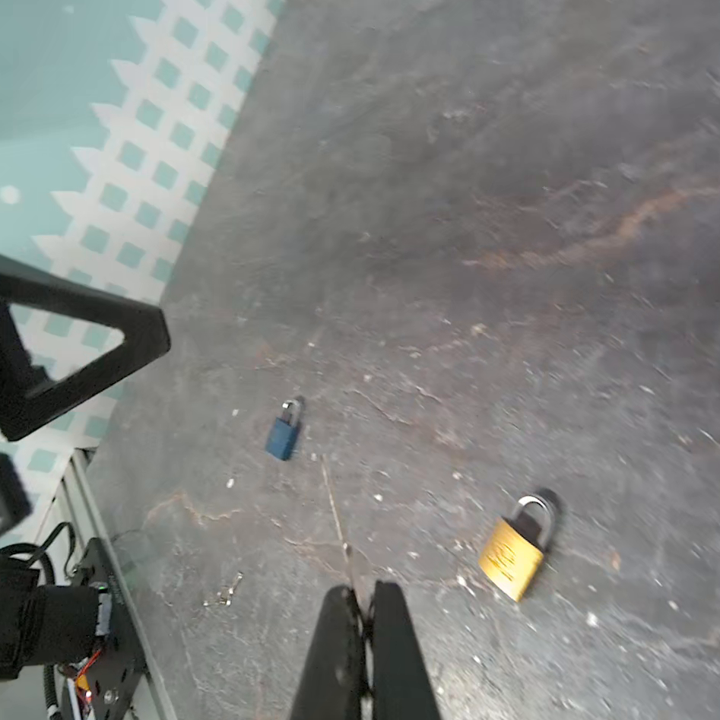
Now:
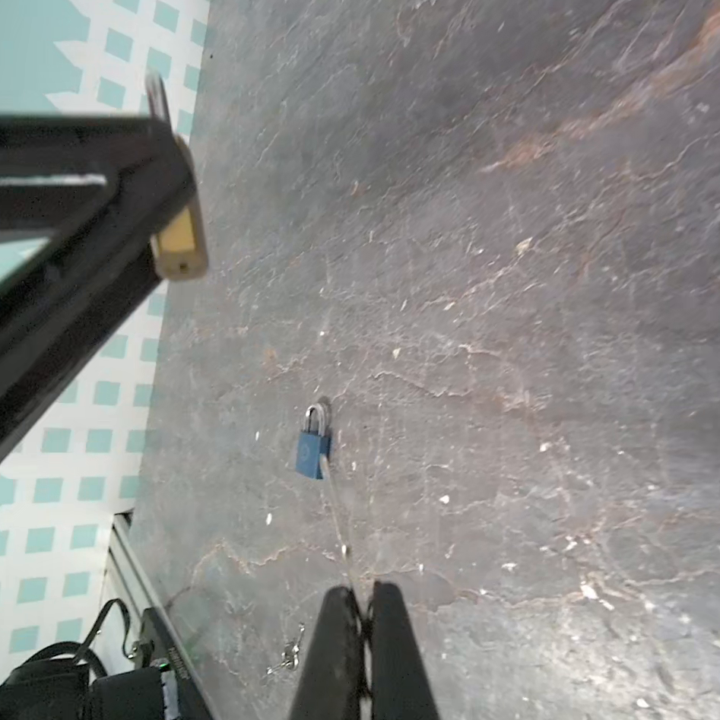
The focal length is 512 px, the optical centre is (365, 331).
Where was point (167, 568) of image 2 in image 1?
[121, 506]
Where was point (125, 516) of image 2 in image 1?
[86, 453]
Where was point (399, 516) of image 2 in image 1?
[340, 503]
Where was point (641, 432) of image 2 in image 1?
[520, 481]
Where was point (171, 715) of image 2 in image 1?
[101, 631]
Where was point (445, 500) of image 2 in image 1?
[378, 498]
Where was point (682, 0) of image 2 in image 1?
[615, 199]
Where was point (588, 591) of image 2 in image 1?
[461, 581]
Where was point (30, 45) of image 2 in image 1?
[107, 13]
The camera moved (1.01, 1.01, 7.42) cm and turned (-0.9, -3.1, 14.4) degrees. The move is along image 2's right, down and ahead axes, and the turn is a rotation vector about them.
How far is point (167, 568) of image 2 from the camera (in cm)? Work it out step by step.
Same point in image 1: (121, 506)
Lens distortion: small, but non-square pixels can throw off triangulation
Estimated depth ≈ 51.2 cm
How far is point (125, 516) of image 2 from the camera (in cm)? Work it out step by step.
Same point in image 1: (86, 453)
Lens distortion: small, but non-square pixels can throw off triangulation
Estimated depth ≈ 70.1 cm
